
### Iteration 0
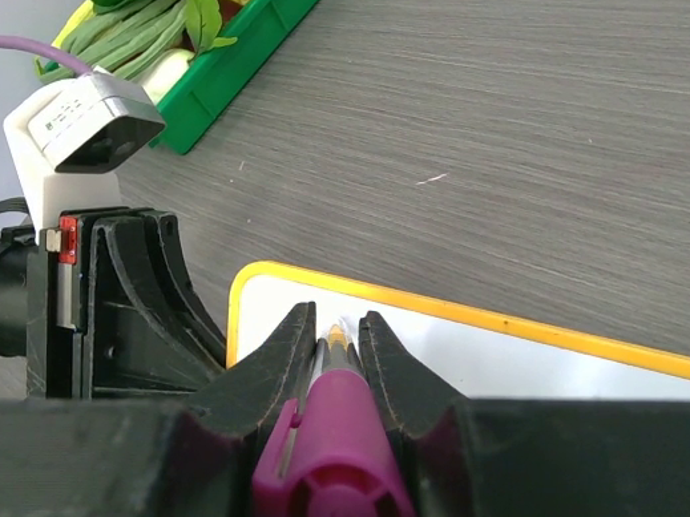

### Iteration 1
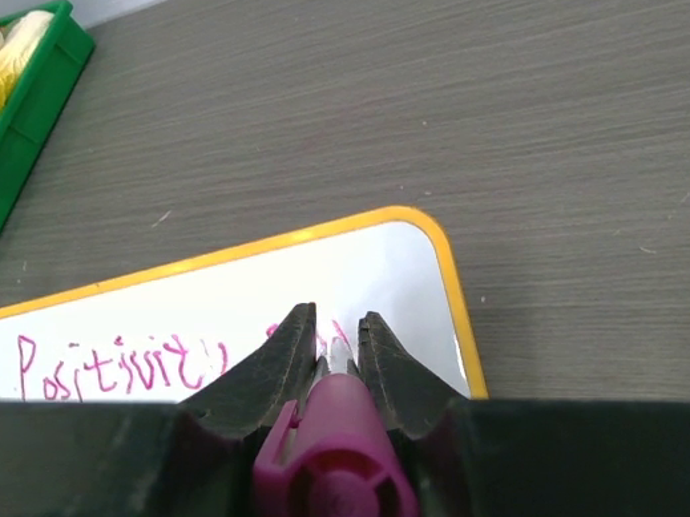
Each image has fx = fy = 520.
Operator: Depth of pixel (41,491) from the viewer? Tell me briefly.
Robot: Close to 3.0 centimeters.
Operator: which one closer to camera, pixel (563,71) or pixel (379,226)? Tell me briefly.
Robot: Should be pixel (379,226).
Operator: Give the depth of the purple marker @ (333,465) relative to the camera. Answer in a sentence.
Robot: Its depth is about 5.9 centimeters.
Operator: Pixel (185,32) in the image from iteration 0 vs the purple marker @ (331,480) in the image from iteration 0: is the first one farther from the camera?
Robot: yes
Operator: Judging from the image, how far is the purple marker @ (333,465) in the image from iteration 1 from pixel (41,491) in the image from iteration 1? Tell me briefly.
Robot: ~3.4 centimeters
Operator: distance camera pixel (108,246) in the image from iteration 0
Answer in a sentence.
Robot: It's about 22.0 centimeters away.
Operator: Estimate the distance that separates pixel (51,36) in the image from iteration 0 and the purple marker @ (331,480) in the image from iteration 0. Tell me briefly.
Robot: Close to 69.1 centimeters.
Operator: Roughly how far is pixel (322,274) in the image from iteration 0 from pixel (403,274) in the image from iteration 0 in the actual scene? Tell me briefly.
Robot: Looks like 15.7 centimeters.
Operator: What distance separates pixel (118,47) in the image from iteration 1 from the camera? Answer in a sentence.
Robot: The depth is 65.2 centimeters.
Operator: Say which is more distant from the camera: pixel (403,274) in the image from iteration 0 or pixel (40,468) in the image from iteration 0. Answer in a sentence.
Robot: Pixel (403,274) in the image from iteration 0 is further.
